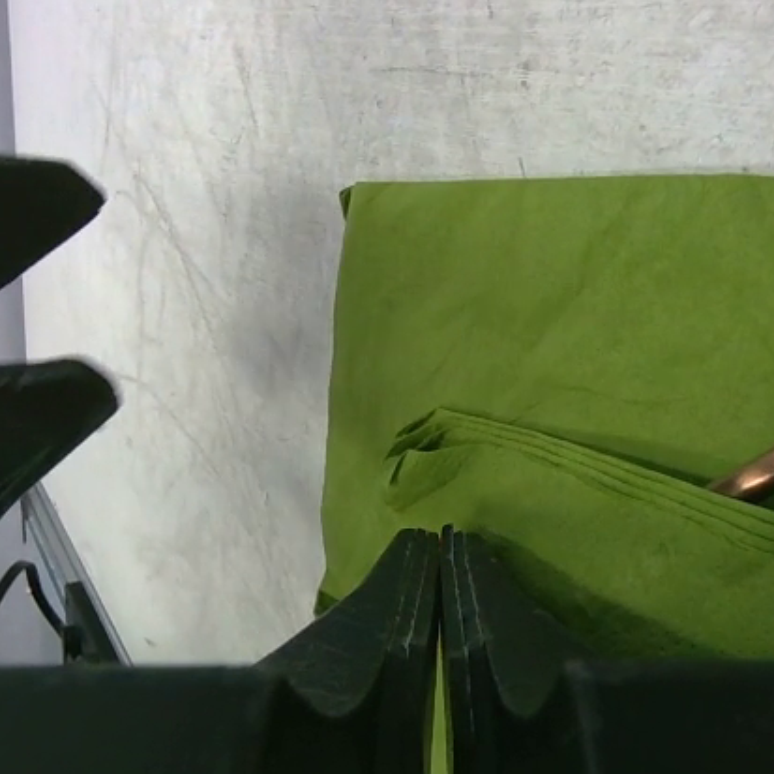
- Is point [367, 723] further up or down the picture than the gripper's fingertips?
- down
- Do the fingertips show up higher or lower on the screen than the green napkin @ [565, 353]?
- lower
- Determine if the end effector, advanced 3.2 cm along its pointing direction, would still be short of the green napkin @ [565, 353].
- nope
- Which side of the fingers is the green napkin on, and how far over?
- 2.5 cm right
